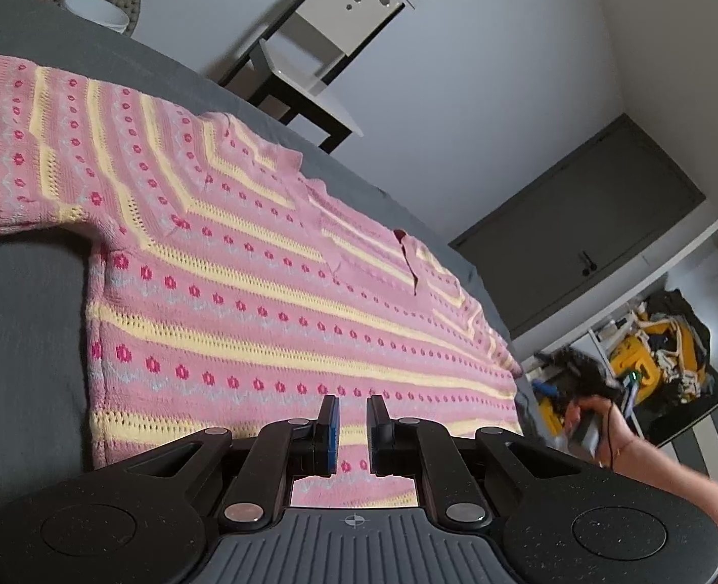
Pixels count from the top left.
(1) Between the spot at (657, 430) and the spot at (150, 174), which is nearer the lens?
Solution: spot at (150, 174)
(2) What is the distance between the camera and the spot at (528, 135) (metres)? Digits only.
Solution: 2.10
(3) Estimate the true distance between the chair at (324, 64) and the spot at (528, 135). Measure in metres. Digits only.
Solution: 1.42
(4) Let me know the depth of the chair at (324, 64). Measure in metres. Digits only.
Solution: 1.37
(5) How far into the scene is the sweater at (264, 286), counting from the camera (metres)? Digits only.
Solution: 0.23
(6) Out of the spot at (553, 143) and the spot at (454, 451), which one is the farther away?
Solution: spot at (553, 143)
